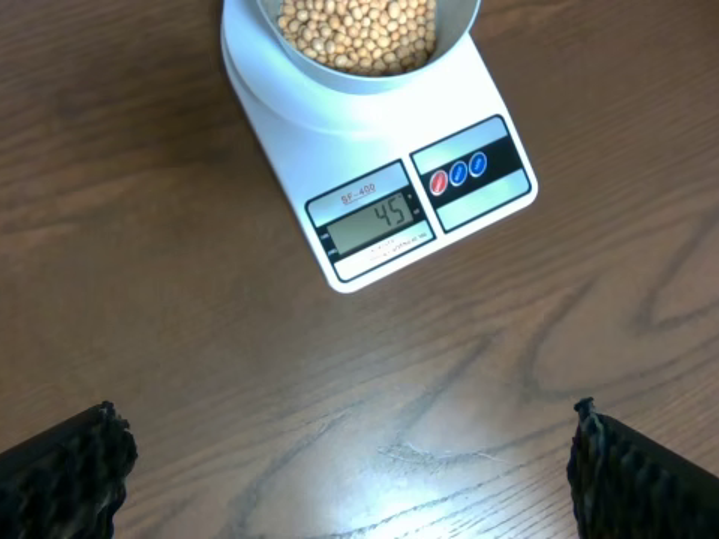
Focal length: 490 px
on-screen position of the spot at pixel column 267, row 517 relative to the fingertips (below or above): below
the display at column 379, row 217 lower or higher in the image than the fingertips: higher
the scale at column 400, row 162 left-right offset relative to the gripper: 1 inch to the right
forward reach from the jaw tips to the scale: 9 inches
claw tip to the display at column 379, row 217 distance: 9 inches
